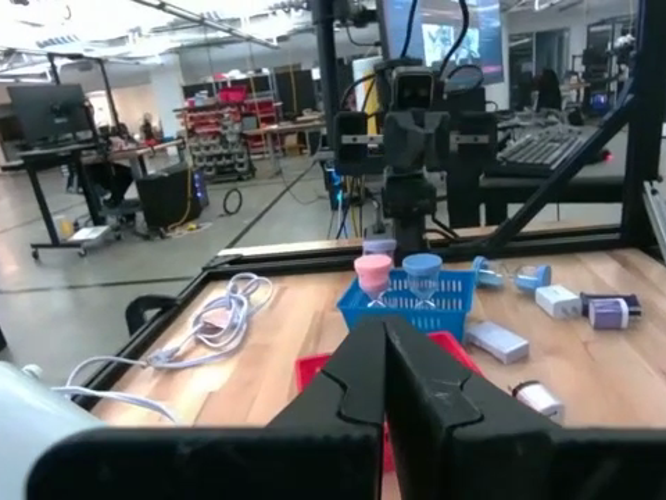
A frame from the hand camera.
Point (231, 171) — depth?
~17.1 feet.
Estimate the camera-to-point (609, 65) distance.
~13.4 feet.
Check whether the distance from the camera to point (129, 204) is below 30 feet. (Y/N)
Y.
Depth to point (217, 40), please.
~16.0 feet.
